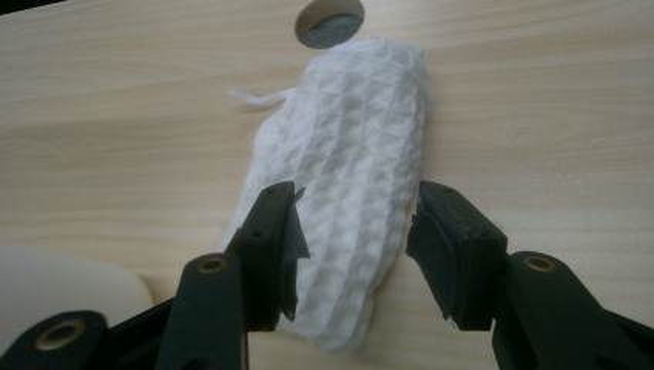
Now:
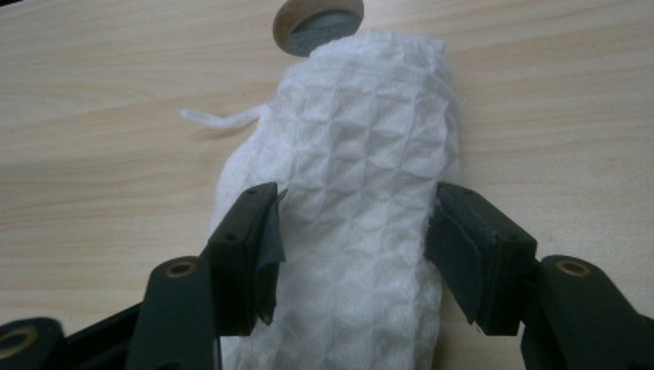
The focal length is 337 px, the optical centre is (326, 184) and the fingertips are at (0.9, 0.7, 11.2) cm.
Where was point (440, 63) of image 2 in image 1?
[417, 63]
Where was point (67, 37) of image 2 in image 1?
[131, 26]
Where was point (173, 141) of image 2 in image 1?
[217, 108]
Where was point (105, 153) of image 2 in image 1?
[163, 115]
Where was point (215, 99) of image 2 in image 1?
[248, 77]
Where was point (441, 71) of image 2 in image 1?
[417, 68]
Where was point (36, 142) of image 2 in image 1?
[108, 105]
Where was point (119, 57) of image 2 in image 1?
[174, 43]
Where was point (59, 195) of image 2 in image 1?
[126, 144]
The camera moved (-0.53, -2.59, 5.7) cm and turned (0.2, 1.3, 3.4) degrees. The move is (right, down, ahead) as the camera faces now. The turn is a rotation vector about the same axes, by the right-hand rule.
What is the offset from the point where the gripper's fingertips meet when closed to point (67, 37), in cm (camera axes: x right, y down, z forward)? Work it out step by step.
In image 1: (131, 26)
Lens distortion: small
With the camera's turn undone = (131, 26) rotated by (-0.2, -1.3, -3.4) degrees = (112, 37)
Parallax in x = 112 − 67 = 45 px
Pixels from centre = 112 − 326 = -214 px
Depth = (focal length × move right − pixels from centre × move ahead) / parallax = (337 × (-0.53) − (-214) × 5.7) / 45 = (-178.61 − (-1219.8)) / 45 = 1041.19 / 45 = 23.1 cm
Right of the camera ≈ -18.0 cm
Down from the camera ≈ -10.2 cm
Offset = (right, down, depth) − fingertips = (-18.0, -10.2, 23.1) − (0.9, 0.7, 11.2) = (-18.9, -10.9, 11.9) cm
Is that point where the fingertips would close? no
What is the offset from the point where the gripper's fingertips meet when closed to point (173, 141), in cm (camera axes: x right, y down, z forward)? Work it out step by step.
In image 1: (217, 108)
Lens distortion: small
With the camera's turn undone = (217, 108) rotated by (-0.2, -1.3, -3.4) degrees = (204, 116)
Parallax in x = 204 − 173 = 31 px
Pixels from centre = 204 − 326 = -122 px
Depth = (focal length × move right − pixels from centre × move ahead) / parallax = (337 × (-0.53) − (-122) × 5.7) / 31 = (-178.61 − (-695.4)) / 31 = 516.79 / 31 = 16.7 cm
Right of the camera = (x − centre x) × depth / focal length = (173 − 326) × 16.7 / 337 = -7.6 cm
Down from the camera = (y − centre y) × depth / focal length = (141 − 184) × 16.7 / 337 = -2.1 cm
Offset = (right, down, depth) − fingertips = (-7.6, -2.1, 16.7) − (0.9, 0.7, 11.2) = (-8.5, -2.8, 5.5) cm
Is that point where the fingertips would close? no
